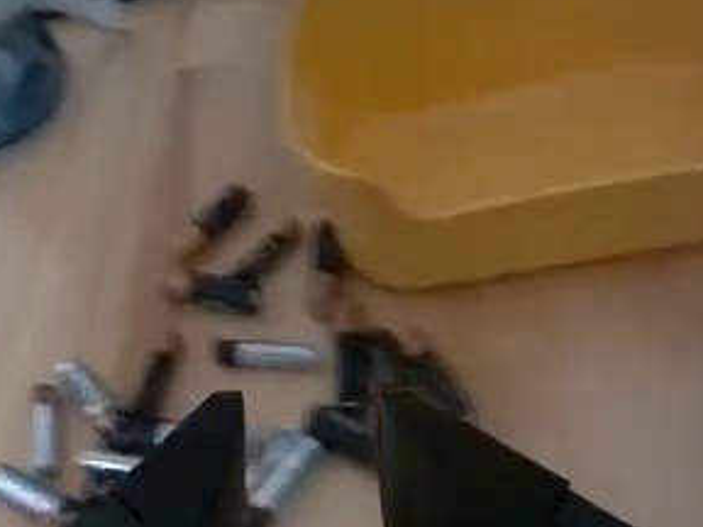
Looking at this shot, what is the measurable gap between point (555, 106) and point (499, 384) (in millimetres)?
160

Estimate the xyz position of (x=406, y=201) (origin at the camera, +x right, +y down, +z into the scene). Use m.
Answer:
(0.023, -0.028, 0.374)

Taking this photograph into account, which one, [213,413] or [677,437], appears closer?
[213,413]

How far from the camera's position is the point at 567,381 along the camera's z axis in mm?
296

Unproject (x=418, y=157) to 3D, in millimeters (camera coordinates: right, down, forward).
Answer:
(30, -51, 393)

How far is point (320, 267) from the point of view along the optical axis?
1.120 feet

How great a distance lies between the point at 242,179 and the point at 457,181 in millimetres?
111

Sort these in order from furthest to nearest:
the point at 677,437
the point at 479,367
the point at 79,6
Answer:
the point at 79,6 → the point at 479,367 → the point at 677,437

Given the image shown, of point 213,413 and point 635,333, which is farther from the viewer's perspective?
point 635,333

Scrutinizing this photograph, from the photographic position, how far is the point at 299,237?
0.372 m

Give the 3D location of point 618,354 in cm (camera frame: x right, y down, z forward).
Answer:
(9.4, 3.3, 30.2)

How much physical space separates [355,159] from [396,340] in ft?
0.392

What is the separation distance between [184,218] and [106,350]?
3.40 inches

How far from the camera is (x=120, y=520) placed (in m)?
0.065

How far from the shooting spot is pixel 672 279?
322mm

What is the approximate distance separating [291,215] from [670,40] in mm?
193

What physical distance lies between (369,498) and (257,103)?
0.259m

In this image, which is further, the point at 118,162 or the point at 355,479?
the point at 118,162

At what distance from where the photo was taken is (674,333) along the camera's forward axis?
0.305m

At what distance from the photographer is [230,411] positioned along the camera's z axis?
0.096 m

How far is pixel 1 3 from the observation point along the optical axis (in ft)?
1.523

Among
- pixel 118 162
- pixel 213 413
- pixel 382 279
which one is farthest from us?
pixel 118 162

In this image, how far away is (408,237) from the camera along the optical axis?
11.92 inches
